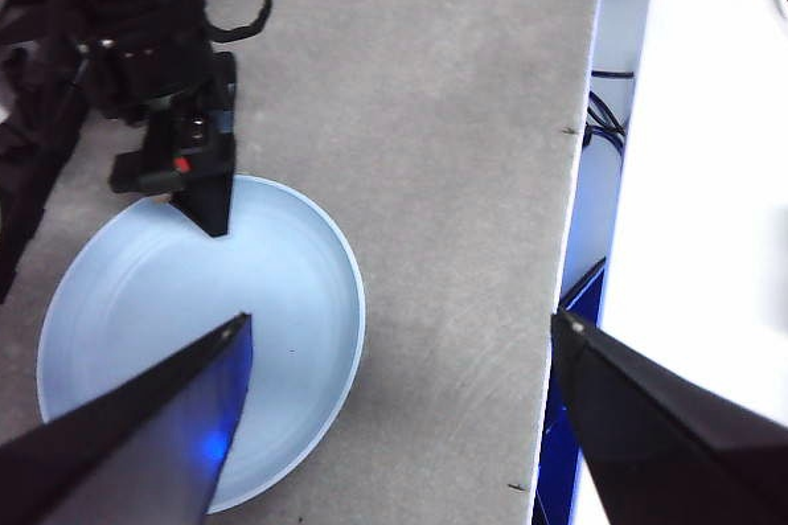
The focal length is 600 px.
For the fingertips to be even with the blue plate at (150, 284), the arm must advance 24 cm.
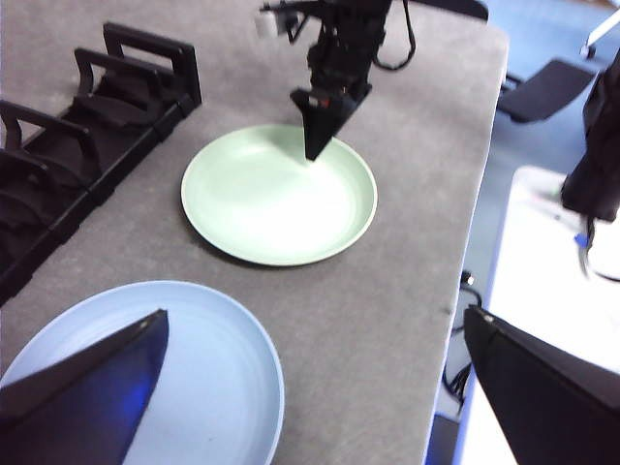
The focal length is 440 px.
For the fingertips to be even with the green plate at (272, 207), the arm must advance 33 cm.
